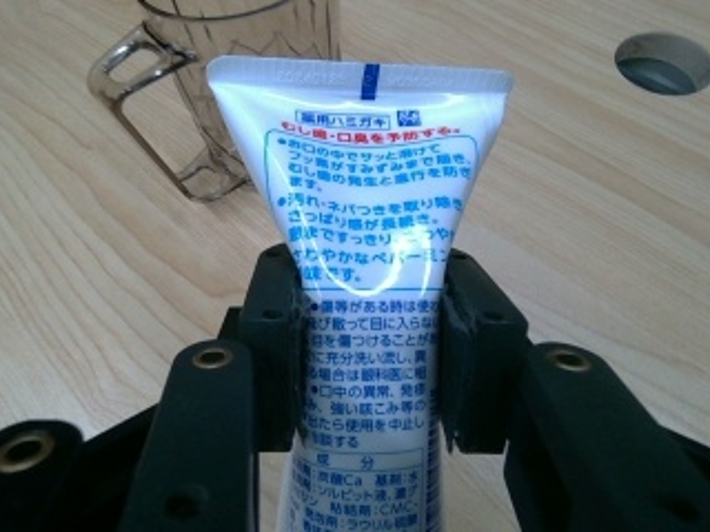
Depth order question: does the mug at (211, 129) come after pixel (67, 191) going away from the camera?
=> No
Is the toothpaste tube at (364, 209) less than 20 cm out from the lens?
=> Yes
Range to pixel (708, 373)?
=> Around 19.6 cm
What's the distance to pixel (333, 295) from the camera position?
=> Around 8.7 cm
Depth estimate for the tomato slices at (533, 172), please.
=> Not in this picture
